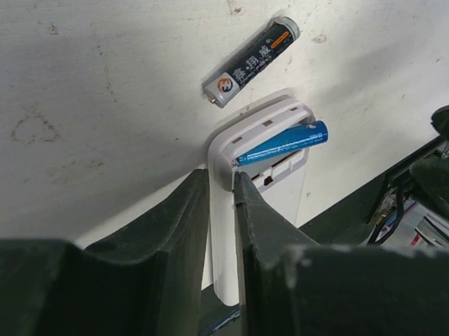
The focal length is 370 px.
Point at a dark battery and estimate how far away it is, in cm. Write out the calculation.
Pixel: (250, 62)
Edges: (210, 99), (293, 21)
Apparent size = √((293 - 210)² + (99 - 21)²) = 114 px
True size ≈ 4.2 cm
Depth = focal length × true size / apparent size = 370 × 4.2 / 114 = 13.6 cm
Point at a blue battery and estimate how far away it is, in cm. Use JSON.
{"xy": [300, 136], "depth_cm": 16.0}
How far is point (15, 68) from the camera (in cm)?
8.9
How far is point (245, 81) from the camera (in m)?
0.134
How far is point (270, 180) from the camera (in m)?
0.175
